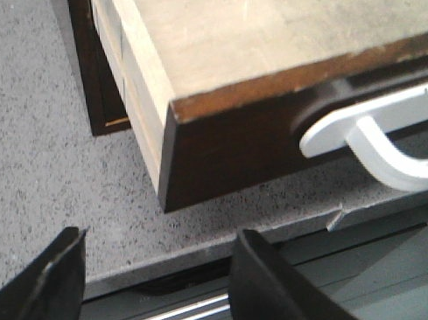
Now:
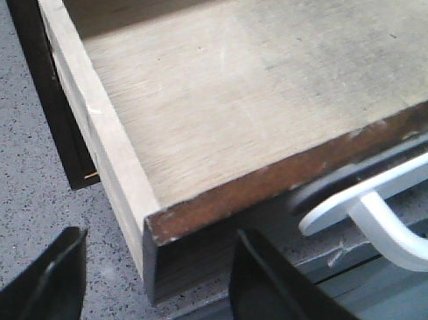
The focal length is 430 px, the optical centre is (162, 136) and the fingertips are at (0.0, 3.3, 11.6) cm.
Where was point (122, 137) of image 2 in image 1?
[152, 52]
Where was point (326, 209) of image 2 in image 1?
[326, 124]
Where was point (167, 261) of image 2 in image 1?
[183, 151]
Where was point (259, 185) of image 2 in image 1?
[268, 85]
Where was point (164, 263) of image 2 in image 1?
[181, 153]
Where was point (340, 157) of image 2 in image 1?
[340, 71]
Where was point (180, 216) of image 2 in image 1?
[199, 102]
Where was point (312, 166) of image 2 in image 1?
[316, 75]
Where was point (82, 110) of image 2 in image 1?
[116, 35]
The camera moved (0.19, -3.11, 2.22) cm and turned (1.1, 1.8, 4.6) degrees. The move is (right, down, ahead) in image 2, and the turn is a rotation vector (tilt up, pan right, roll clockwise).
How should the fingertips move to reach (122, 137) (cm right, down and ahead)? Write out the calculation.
Same point in image 1: (152, 52)
Lens distortion: small
Without the rotation = (152, 52) rotated by (-1.1, -1.8, -4.6) degrees = (132, 62)
Shift in y = 62 - 137 = -75 px
Pixels from centre = 62 - 136 = -74 px
Depth = (focal length × move down - pixels from centre × move ahead) / shift = (430 × (-3.11) - (-74) × 2.22) / (-75) = (-1337.3 - (-164.28)) / (-75) = -1173.02 / (-75) = 15.6 cm
Right of the camera = (x - centre x) × depth / focal length = (122 - 162) × 15.6 / 430 = -1.5 cm
Down from the camera = (y - centre y) × depth / focal length = (137 - 136) × 15.6 / 430 = 0.0 cm
From the fingertips = (right, down, depth) - fingertips = (-1.5, 0.0, 15.6) - (0.0, 3.3, 11.6) = (-1.5, -3.3, 4.0) cm
Between the fingers? no
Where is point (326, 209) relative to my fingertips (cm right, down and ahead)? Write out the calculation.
Same point in image 1: (326, 124)
Lens distortion: small
Without the rotation = (326, 124) rotated by (-1.1, -1.8, -4.6) degrees = (309, 120)
Shift in y = 120 - 209 = -89 px
Pixels from centre = 120 - 136 = -16 px
Depth = (focal length × move down - pixels from centre × move ahead) / shift = (430 × (-3.11) - (-16) × 2.22) / (-89) = (-1337.3 - (-35.52)) / (-89) = -1301.78 / (-89) = 14.6 cm
Right of the camera = (x - centre x) × depth / focal length = (326 - 162) × 14.6 / 430 = 5.6 cm
Down from the camera = (y - centre y) × depth / focal length = (209 - 136) × 14.6 / 430 = 2.5 cm
From the fingertips = (right, down, depth) - fingertips = (5.6, 2.5, 14.6) - (0.0, 3.3, 11.6) = (5.6, -0.8, 3.0) cm
Between the fingers? no
